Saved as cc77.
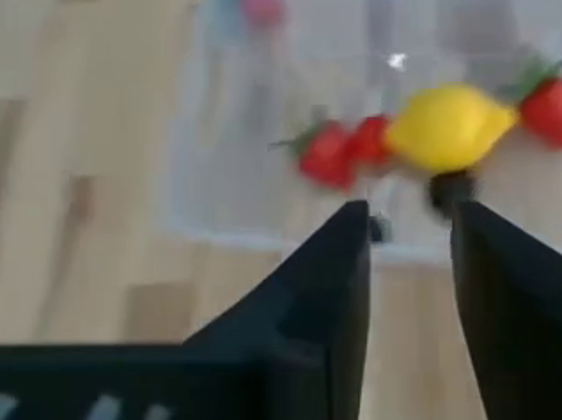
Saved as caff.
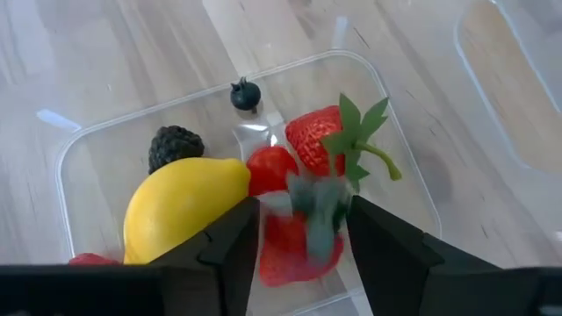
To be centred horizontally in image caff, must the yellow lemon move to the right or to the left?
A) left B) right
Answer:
B
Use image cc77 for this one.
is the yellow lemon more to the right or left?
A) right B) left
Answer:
A
